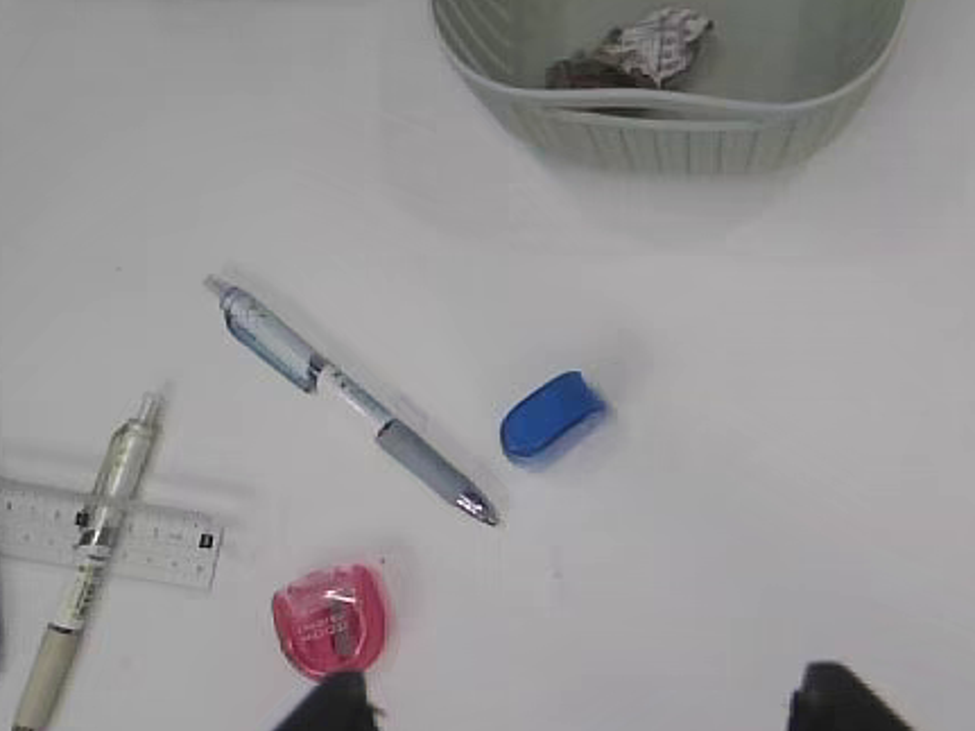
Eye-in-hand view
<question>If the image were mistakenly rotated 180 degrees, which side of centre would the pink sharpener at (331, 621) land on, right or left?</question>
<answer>right</answer>
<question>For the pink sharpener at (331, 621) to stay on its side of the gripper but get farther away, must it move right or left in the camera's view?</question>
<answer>left</answer>
